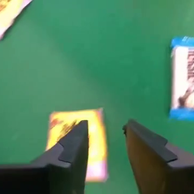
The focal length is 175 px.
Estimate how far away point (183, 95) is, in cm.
19.2
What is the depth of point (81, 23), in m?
0.249
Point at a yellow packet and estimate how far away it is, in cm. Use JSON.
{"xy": [97, 141], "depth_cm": 20.5}
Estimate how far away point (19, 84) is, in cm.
24.9
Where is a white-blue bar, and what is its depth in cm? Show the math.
Position in the image: (186, 76)
Edges: (186, 119), (188, 36)
Size in the image = √((188 − 186)² + (119 − 36)²) = 83 px
True size ≈ 10.0 cm
Distance = focal length × true size ÷ size in the image = 175 × 10.0 ÷ 83 = 21.1 cm
